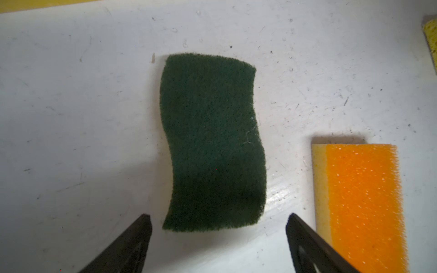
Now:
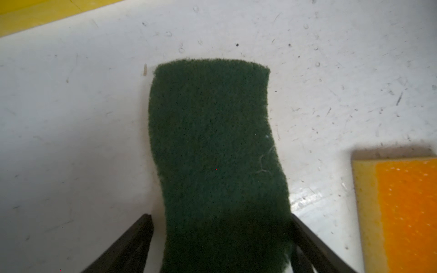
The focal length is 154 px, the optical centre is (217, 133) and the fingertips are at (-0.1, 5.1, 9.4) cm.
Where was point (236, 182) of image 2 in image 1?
[228, 149]
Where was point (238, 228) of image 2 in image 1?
[228, 183]
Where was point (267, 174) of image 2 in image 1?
[251, 145]
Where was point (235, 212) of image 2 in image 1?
[227, 172]
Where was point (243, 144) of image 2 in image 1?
[234, 122]
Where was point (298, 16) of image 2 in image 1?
[279, 30]
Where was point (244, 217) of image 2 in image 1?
[233, 176]
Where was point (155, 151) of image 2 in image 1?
[165, 123]
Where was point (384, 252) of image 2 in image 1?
[328, 207]
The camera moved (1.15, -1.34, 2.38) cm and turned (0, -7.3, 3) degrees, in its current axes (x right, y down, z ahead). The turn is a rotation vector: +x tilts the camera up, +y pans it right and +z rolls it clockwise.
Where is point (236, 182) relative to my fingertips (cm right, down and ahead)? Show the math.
Same point in image 1: (228, 149)
Lens distortion: small
With the camera's turn undone = (228, 149) rotated by (0, 7.3, -3) degrees = (249, 148)
Disparity in y = 148 - 182 = -34 px
Pixels from centre = 148 - 133 = 15 px
Depth = (focal length × move down - pixels from centre × move ahead) / disparity = (154 × (-1.34) - 15 × 2.38) / (-34) = (-206.36 - 35.7) / (-34) = -242.06 / (-34) = 7.1 cm
Right of the camera ≈ 0.9 cm
Down from the camera ≈ 2.1 cm
Offset = (right, down, depth) - fingertips = (0.9, 2.1, 7.1) - (-0.1, 5.1, 9.4) = (1.0, -3.0, -2.3) cm
Would the fingertips close on that exact spot? no
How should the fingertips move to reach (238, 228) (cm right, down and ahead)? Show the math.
Same point in image 1: (228, 183)
Lens distortion: small
With the camera's turn undone = (228, 183) rotated by (0, 7.3, -3) degrees = (251, 183)
Disparity in y = 183 - 228 = -45 px
Pixels from centre = 183 - 133 = 50 px
Depth = (focal length × move down - pixels from centre × move ahead) / disparity = (154 × (-1.34) - 50 × 2.38) / (-45) = (-206.36 - 119) / (-45) = -325.36 / (-45) = 7.2 cm
Right of the camera ≈ 1.0 cm
Down from the camera ≈ 4.2 cm
Offset = (right, down, depth) - fingertips = (1.0, 4.2, 7.2) - (-0.1, 5.1, 9.4) = (1.1, -0.9, -2.2) cm
Would the fingertips close on that exact spot? maybe
